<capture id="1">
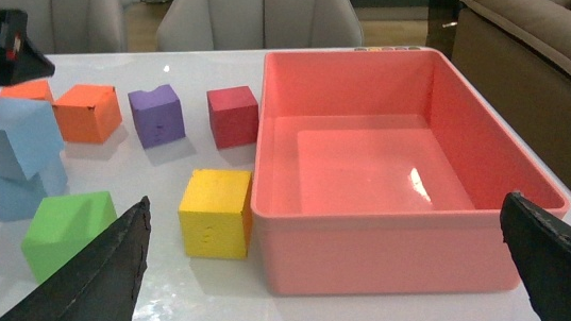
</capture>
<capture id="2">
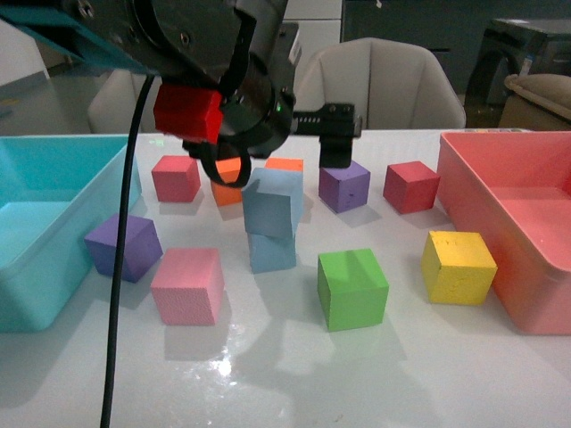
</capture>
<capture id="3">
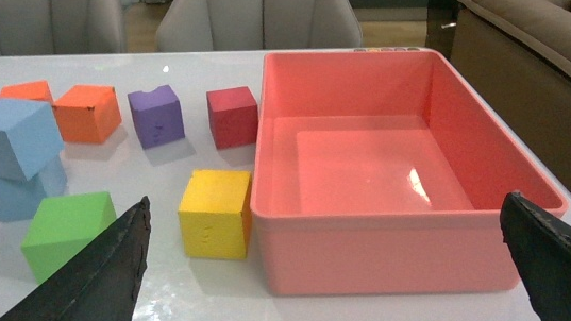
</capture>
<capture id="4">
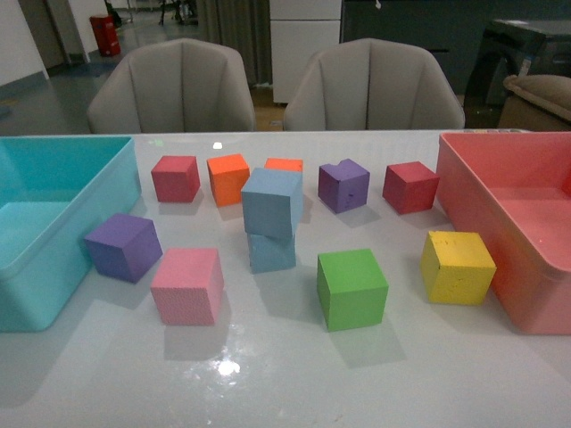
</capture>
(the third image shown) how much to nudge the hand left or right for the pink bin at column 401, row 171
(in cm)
right: 14.8 cm
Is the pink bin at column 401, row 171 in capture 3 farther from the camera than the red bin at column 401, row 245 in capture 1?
yes
